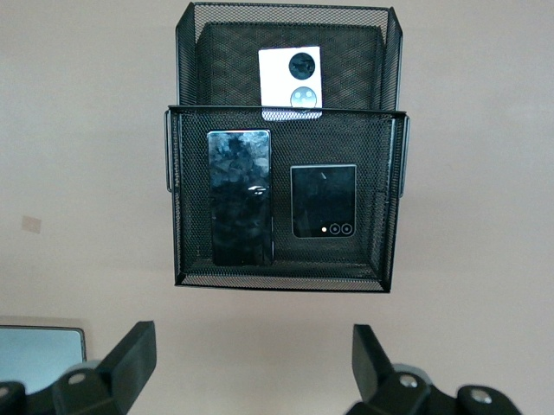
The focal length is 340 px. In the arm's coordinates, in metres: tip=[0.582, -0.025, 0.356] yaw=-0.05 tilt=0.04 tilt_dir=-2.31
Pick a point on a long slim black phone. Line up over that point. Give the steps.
Long slim black phone: at (239, 155)
Spot straight below the gripper: (273, 228)
Error right in the image ≈ -0.039 m
Error up in the image ≈ 0.089 m
Image right, in the arm's axes = (cos(yaw), sin(yaw)) = (cos(-0.05), sin(-0.05)) = (0.999, -0.050)
Image up, in the arm's axes = (-sin(yaw), cos(yaw)) = (0.050, 0.999)
Move = error right × image right + error up × image up = -0.039 × (0.999, -0.050) + 0.089 × (0.050, 0.999) = (-0.035, 0.091) m
New position = tip + move = (0.582, -0.025) + (-0.035, 0.091) = (0.547, 0.066) m
Distance to move = √((-0.035)² + 0.091²) = 0.097 m
Lined up before moving (within 0.02 m)? 0.097 ≥ 0.02, so no
